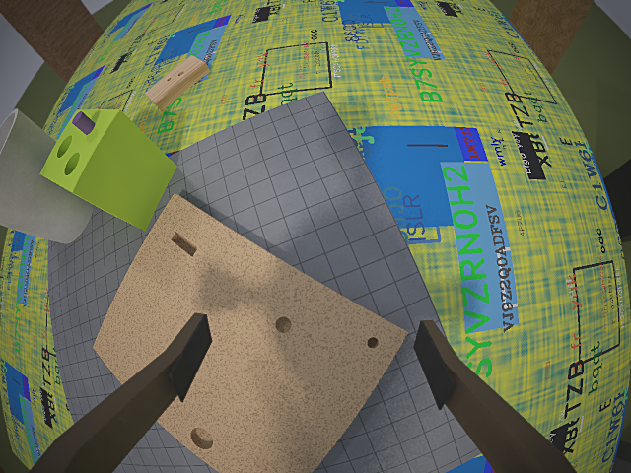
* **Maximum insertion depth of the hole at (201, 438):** 6 millimetres
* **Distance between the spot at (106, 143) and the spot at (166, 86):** 128 millimetres
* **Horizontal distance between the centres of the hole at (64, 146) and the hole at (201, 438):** 202 millimetres
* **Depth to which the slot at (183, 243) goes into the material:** 8 millimetres
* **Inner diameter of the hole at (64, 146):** 18 millimetres
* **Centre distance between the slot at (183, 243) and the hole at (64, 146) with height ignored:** 98 millimetres
